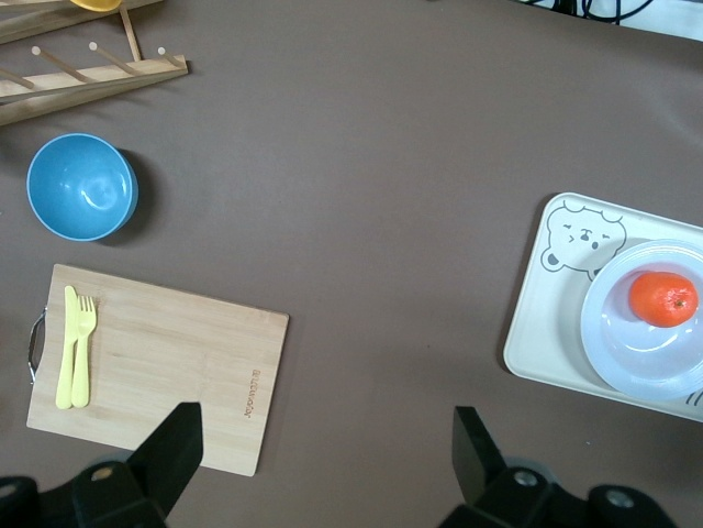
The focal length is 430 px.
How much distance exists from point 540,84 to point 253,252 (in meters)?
0.461

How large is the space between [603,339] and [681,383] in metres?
0.131

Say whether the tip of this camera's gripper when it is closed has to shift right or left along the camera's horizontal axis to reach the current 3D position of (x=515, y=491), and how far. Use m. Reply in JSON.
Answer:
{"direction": "right", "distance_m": 0.049}

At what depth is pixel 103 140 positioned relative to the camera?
22.89 inches

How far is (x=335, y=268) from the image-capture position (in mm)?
597

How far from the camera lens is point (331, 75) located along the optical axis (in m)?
0.580

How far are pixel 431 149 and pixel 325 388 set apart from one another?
0.367 meters

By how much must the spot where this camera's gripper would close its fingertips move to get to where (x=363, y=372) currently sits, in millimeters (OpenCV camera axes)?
(22, 85, 442)

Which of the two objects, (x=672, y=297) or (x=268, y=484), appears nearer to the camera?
(x=672, y=297)

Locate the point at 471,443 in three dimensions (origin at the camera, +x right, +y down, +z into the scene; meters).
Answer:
(0.034, 0.051, 0.125)

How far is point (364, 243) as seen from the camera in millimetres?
595

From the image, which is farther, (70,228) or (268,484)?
(268,484)

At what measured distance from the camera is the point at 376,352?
0.604 metres

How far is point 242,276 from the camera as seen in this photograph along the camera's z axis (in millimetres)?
596

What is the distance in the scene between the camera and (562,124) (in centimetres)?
58.7

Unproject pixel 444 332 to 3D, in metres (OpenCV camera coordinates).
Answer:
(0.127, 0.091, 0.604)

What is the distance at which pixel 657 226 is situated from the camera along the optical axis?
23.38 inches

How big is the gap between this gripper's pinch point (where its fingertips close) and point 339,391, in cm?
45.7

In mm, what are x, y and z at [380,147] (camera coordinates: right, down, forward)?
(35, -166, 587)

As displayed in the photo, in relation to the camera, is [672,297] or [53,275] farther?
[53,275]

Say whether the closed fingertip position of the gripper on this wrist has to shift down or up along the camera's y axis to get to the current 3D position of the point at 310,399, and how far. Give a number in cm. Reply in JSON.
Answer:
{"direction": "down", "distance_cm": 12.5}

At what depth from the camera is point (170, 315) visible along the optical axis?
58.8 centimetres

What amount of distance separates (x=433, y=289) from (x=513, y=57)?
338 millimetres

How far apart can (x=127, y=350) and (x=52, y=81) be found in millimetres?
357

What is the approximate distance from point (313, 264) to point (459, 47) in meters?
0.359
